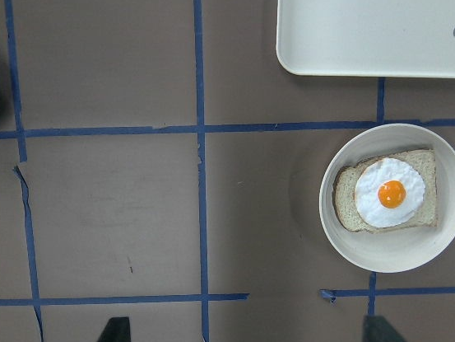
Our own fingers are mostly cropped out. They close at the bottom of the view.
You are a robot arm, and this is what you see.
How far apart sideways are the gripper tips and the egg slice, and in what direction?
right 21.3 centimeters
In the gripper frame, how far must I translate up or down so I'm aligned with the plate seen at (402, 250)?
down 6.9 centimeters
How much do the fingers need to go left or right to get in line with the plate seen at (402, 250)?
right 24.8 centimeters
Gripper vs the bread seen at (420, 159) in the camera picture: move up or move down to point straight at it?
up
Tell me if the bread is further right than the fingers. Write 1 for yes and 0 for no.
1
